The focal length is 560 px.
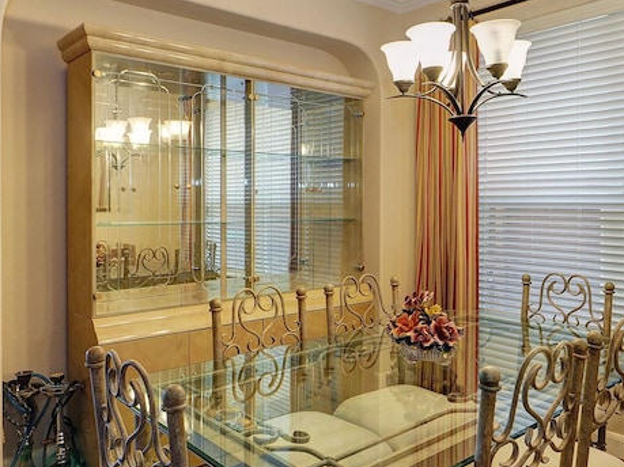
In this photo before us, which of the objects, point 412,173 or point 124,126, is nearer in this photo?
point 124,126

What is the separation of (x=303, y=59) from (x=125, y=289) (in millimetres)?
2014

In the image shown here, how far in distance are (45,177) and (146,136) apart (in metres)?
0.54

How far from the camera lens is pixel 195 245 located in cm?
313

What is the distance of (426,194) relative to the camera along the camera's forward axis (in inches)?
152

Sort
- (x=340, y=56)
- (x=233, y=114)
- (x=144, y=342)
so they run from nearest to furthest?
(x=144, y=342)
(x=233, y=114)
(x=340, y=56)

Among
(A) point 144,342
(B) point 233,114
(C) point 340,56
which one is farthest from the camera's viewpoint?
(C) point 340,56

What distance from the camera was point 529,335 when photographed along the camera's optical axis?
2.63 m

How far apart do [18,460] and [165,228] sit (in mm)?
1297

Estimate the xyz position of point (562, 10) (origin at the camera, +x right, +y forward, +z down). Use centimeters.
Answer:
(142, 313, -127)

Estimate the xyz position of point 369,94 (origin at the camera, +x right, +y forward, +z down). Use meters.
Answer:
(0.40, 3.87, -0.96)

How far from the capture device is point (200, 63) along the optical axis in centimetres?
297

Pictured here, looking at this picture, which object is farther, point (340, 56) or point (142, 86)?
point (340, 56)

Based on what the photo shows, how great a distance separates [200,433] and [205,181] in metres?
1.78

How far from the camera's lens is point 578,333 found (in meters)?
2.64

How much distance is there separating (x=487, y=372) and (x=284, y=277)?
2.35m

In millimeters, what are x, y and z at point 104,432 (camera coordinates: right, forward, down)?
(-534, 1456, 514)

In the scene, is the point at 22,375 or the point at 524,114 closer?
the point at 22,375

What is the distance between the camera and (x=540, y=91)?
327 cm

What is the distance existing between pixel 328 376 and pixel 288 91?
192cm

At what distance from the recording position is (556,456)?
186cm

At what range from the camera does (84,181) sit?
9.01 feet

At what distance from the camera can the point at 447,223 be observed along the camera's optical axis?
369 centimetres
